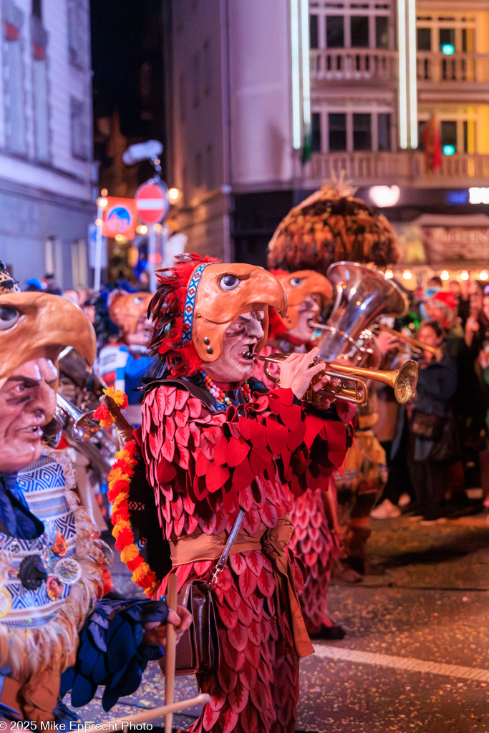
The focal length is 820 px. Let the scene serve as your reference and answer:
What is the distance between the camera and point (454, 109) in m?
15.4

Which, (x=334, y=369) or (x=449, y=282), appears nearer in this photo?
(x=334, y=369)

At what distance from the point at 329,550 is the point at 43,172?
13.6 ft

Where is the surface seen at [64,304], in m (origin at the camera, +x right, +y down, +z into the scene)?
(-0.43, -0.15, 1.97)

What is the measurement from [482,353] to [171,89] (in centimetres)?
367

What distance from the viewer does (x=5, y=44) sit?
648 cm

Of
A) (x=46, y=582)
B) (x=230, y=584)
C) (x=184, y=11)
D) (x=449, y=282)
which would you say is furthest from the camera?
(x=449, y=282)

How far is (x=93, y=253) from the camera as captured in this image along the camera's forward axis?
37.7ft

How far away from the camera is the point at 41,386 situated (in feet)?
6.69

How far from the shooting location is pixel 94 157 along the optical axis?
7.20 m

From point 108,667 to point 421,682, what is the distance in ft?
7.70

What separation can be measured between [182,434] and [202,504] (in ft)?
0.85

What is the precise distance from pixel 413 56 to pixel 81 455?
9407 millimetres

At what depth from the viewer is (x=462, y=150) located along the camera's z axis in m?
15.8

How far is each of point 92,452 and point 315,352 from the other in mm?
3241

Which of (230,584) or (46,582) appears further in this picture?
(230,584)

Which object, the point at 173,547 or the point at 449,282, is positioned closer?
the point at 173,547

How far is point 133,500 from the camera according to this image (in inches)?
115

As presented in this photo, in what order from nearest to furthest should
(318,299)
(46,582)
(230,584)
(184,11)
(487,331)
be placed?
(46,582)
(230,584)
(318,299)
(184,11)
(487,331)

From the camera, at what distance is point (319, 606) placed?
4469mm

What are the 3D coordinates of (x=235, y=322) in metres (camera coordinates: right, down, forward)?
(-0.03, -0.15, 2.88)

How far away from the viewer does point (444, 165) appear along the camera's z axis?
50.1ft

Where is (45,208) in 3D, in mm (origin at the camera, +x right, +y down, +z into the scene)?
(-1666, -1322, 6891)
